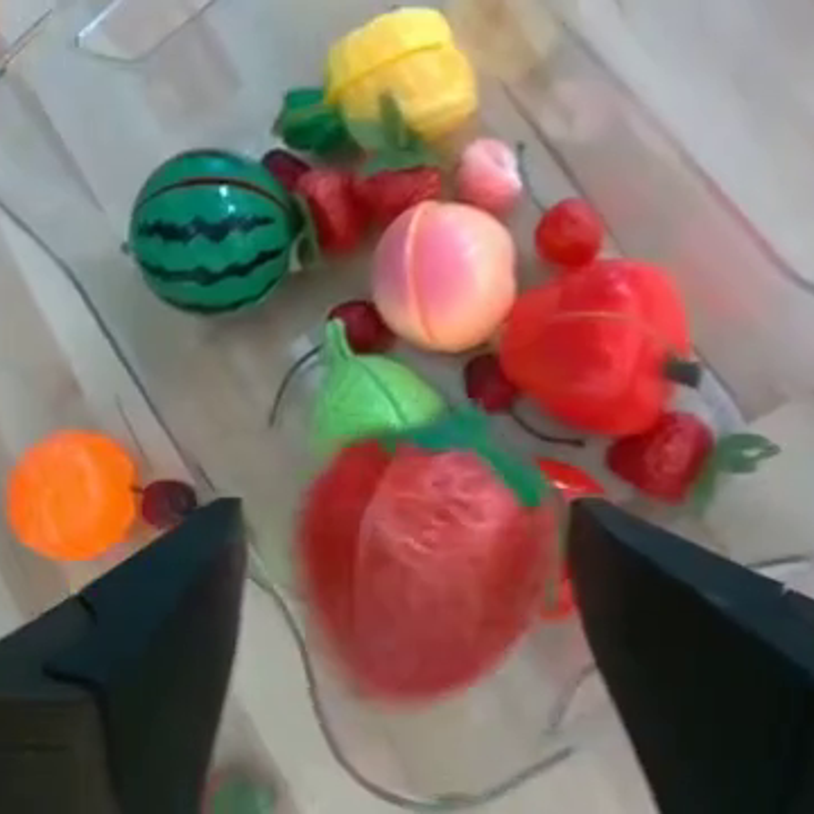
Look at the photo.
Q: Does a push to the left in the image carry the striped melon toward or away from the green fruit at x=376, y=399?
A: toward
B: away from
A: B: away from
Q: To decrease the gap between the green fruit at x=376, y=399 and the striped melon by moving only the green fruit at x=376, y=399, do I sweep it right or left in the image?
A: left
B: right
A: A: left
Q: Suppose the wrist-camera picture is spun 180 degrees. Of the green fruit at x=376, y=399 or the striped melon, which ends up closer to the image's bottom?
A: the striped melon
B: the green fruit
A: A: the striped melon
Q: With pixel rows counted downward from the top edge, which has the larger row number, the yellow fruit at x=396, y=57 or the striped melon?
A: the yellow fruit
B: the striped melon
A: B: the striped melon
